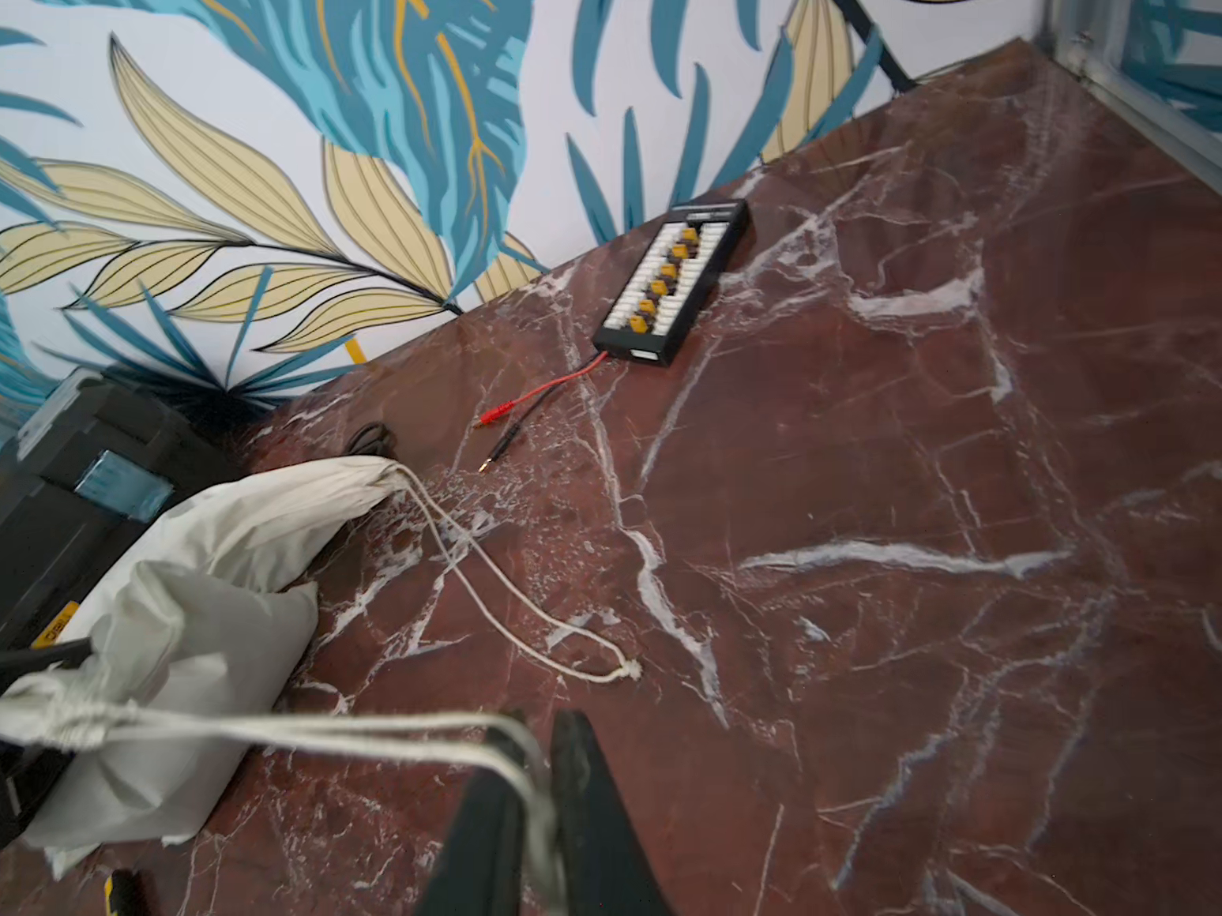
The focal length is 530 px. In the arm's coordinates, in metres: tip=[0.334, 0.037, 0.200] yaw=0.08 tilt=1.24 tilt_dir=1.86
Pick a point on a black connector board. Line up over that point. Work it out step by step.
Black connector board: pixel (662, 298)
Going straight down, the gripper lands at: (780, 849)
Gap right in the image ≈ 0.007 m (as if seen from straight overhead; perspective puts the point's pixel left of the landing spot)
Gap up in the image ≈ 0.316 m
Image right, in the arm's axes = (cos(yaw), sin(yaw)) = (cos(0.08), sin(0.08)) = (0.997, 0.080)
Image up, in the arm's axes = (-sin(yaw), cos(yaw)) = (-0.080, 0.997)
Move = gap right * image right + gap up * image up = 0.007 * (0.997, 0.080) + 0.316 * (-0.080, 0.997) = (-0.018, 0.316) m
New position = tip + move = (0.334, 0.037) + (-0.018, 0.316) = (0.316, 0.353) m
Distance to move = sqrt((-0.018)^2 + 0.316^2) = 0.317 m
Already lined up (within 0.02 m)? 0.317 >= 0.02, so no
